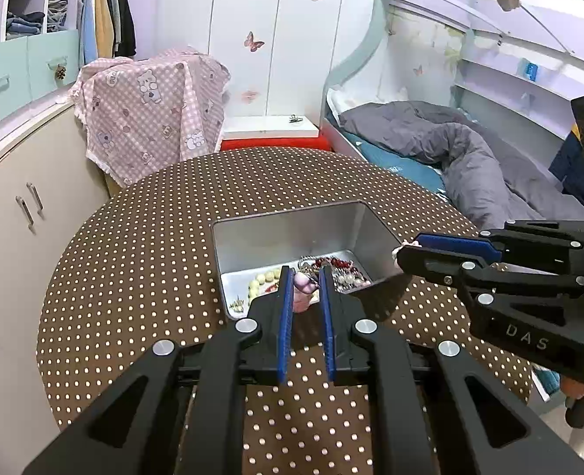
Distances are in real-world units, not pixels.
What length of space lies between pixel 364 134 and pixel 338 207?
1207 mm

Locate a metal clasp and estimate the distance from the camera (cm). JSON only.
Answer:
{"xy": [305, 287], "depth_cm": 13.3}

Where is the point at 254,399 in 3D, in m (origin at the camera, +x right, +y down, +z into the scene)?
(-0.028, 0.116, 0.166)

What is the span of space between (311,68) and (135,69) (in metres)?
1.115

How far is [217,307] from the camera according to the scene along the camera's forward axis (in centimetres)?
22.4

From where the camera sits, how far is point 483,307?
83mm

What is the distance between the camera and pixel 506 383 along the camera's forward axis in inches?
6.31

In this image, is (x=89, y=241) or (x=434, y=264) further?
(x=89, y=241)

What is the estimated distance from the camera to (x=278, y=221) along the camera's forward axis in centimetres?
22.7

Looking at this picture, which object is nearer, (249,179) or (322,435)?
(322,435)

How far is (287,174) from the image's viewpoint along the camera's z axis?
1.324ft

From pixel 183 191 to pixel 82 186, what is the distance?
31.01 inches

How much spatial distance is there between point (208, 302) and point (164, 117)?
867 millimetres

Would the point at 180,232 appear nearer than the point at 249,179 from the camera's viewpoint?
Yes

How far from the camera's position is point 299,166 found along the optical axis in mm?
424

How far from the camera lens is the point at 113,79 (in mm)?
692

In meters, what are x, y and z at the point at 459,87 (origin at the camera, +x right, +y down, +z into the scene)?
(1.343, -1.172, 1.615)

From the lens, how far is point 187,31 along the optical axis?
1.130m
